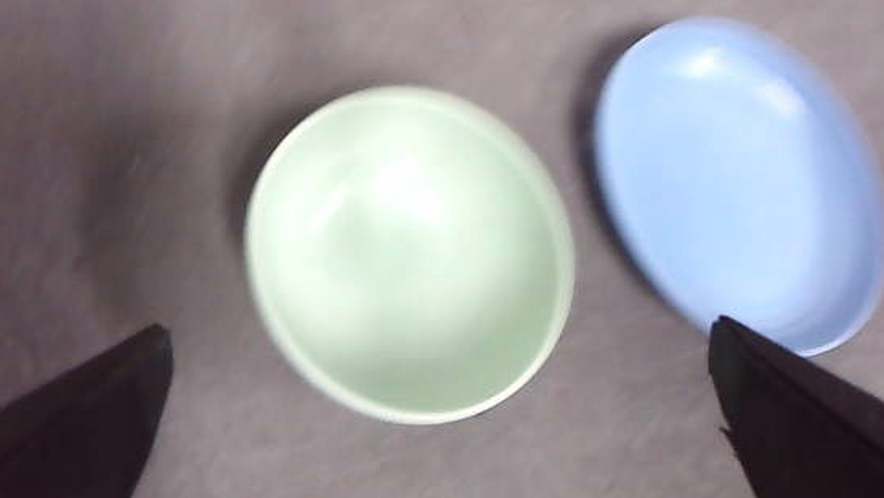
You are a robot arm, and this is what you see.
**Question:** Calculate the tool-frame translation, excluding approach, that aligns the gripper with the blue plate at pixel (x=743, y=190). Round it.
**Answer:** Right 0.18 meters; down 0.10 meters.

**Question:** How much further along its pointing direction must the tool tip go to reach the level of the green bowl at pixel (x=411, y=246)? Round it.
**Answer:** 0.20 meters.

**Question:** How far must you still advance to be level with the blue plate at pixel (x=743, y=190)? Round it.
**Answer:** 0.30 meters.

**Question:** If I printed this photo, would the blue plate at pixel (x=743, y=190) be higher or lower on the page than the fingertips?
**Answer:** Higher.

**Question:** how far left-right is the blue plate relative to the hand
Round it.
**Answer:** Right 0.18 meters.

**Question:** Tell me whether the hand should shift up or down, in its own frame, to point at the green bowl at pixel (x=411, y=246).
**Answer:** Down.

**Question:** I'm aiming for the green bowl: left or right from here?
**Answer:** Left.

